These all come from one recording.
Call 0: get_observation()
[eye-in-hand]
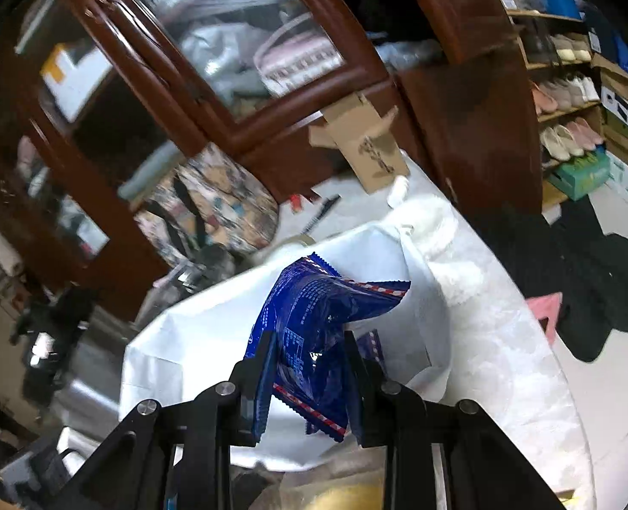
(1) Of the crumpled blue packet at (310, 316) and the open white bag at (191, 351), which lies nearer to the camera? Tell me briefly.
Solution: The crumpled blue packet, by the look of it.
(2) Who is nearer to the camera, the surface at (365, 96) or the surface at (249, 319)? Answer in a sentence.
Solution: That's the surface at (249, 319).
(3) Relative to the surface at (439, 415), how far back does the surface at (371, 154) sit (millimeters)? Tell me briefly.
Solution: Just about 319 mm.
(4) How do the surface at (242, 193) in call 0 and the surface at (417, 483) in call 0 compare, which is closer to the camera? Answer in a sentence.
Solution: That would be the surface at (417, 483) in call 0.
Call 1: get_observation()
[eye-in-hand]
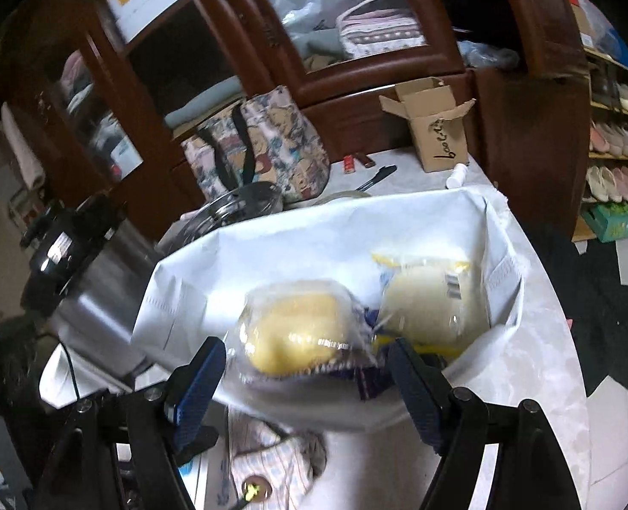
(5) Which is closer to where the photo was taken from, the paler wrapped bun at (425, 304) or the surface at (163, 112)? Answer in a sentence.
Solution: The paler wrapped bun at (425, 304) sits closer.
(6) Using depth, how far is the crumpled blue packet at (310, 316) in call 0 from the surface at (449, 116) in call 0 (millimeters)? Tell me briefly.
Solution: About 555 mm, straight-line.
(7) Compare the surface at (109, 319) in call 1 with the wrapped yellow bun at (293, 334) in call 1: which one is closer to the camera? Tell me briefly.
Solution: Closer: the wrapped yellow bun at (293, 334) in call 1
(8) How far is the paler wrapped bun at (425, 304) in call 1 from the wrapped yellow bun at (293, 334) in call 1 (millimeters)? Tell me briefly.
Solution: roughly 99 mm
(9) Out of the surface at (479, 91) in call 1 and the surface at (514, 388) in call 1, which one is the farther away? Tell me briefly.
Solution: Looks like the surface at (479, 91) in call 1.
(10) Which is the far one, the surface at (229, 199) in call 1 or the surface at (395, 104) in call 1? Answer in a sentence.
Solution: The surface at (229, 199) in call 1, it's more distant.
